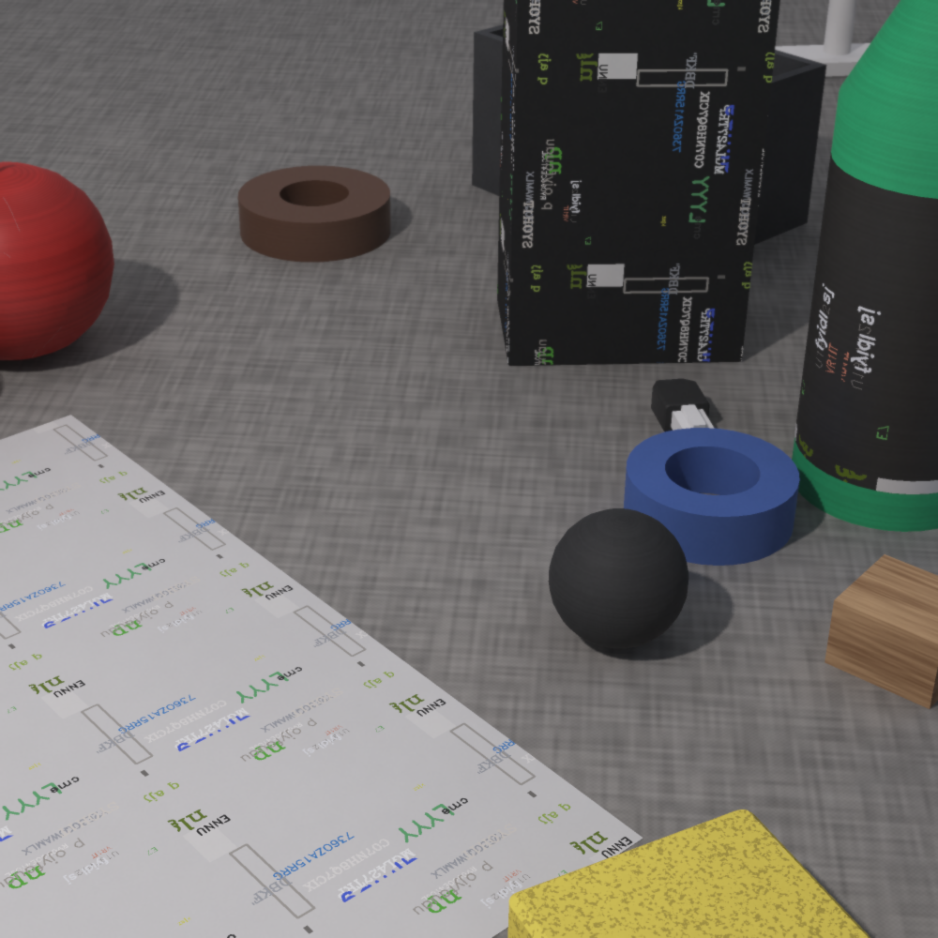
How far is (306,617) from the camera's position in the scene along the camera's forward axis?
525mm

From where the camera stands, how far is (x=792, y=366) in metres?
0.674

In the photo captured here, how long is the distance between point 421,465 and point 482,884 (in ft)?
0.681

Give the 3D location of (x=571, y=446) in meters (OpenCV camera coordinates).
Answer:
(0.038, -0.008, 0.617)

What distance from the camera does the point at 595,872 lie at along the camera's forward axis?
1.277 feet

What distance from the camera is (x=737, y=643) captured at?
0.516 m

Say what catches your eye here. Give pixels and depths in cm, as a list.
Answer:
- ball (618,578): 48.7 cm

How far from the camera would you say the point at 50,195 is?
2.096ft

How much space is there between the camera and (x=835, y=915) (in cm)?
37.9

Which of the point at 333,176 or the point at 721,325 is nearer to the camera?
the point at 721,325

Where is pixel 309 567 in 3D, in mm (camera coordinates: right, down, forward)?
(-52, 32, 549)

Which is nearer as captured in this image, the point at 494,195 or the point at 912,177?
the point at 912,177

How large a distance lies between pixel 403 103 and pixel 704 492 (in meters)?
0.426

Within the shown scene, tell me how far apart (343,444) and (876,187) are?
0.698 feet

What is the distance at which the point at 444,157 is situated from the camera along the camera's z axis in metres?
0.870

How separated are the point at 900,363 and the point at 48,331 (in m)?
0.317

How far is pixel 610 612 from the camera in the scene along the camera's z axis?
0.490 m

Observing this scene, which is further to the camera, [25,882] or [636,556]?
[636,556]
